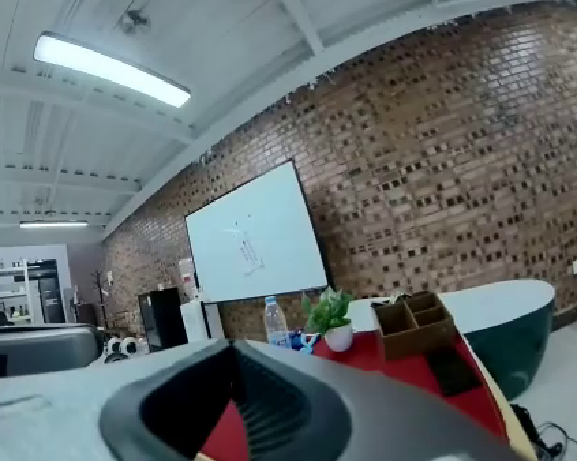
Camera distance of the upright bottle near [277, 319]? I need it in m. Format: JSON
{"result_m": 0.59}
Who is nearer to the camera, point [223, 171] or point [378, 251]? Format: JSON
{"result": "point [378, 251]"}
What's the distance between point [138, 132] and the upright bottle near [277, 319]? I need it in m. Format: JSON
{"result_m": 2.79}
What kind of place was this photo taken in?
An indoor workspace or office
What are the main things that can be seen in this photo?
A whiteboard, a brick wall, a plastic bottle, a potted plant, a brown compartment box, ceiling lights and part of a gripper are in view.
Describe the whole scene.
The tilted view shows an indoor room with a patterned brick wall and a white ceiling with long lights. Various items stand on a table with a red surface, with a large board on the wall behind them. Dark gripper parts fill much of the foreground.
